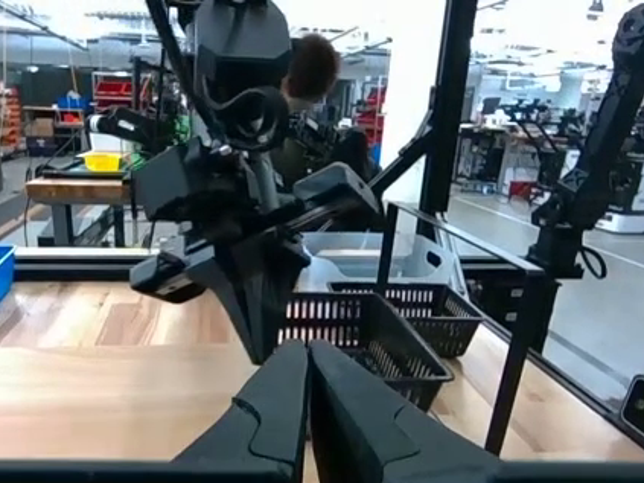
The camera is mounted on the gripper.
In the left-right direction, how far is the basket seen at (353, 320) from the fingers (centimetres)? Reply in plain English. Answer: The lateral move that lines the hand up with the basket seen at (353, 320) is 7.3 cm right.
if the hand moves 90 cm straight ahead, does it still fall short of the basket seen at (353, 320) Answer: no
